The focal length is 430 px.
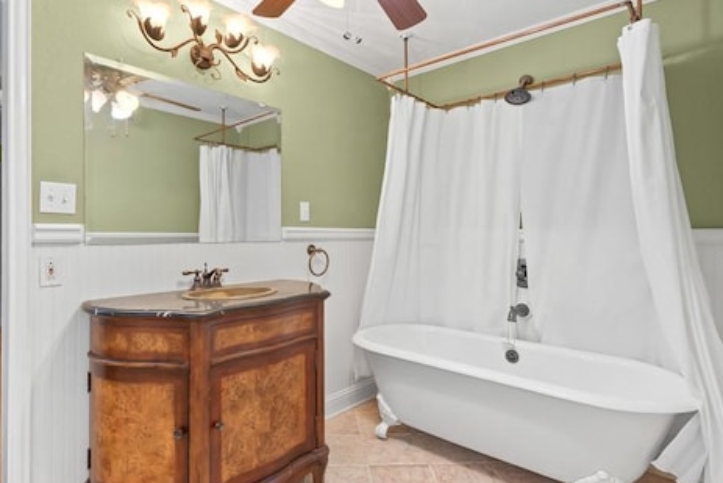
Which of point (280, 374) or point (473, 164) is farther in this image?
point (473, 164)

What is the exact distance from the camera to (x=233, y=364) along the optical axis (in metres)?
1.57

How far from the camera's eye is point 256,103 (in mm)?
2322

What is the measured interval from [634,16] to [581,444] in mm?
1873

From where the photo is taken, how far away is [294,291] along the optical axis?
1.95m

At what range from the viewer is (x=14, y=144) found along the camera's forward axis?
1.43m

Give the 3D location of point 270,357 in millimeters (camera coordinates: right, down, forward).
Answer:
(-373, 467, 1711)

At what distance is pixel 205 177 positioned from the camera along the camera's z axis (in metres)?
2.10

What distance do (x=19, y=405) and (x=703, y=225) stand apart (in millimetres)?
3121

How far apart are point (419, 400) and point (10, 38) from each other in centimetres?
238

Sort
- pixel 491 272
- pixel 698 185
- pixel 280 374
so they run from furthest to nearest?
pixel 491 272
pixel 698 185
pixel 280 374

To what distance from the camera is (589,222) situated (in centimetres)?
241

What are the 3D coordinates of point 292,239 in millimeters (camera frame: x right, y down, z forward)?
(-427, -11, 2566)

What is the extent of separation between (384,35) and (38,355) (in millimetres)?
2450

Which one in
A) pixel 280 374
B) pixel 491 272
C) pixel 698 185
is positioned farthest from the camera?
pixel 491 272

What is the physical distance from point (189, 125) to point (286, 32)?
0.90 metres

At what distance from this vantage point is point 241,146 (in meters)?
2.26

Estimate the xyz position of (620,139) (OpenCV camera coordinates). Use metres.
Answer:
(1.34, -0.53, 2.33)

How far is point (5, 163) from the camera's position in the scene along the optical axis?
4.78ft

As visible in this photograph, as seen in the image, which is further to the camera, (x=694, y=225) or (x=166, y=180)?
(x=694, y=225)

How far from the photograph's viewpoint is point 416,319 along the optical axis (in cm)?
296

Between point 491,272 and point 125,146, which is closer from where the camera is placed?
point 125,146

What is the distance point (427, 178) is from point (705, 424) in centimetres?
186
